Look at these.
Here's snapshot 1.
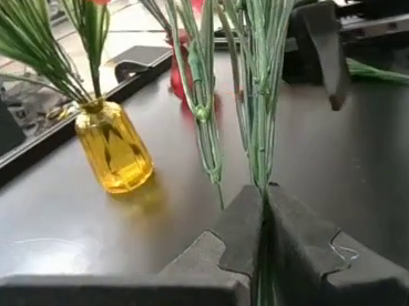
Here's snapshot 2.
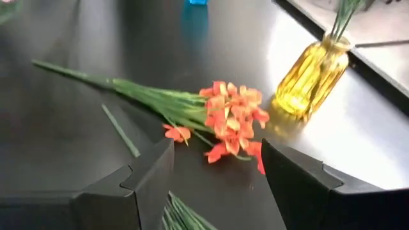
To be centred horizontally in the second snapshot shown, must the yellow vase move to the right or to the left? left
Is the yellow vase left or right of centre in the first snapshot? left
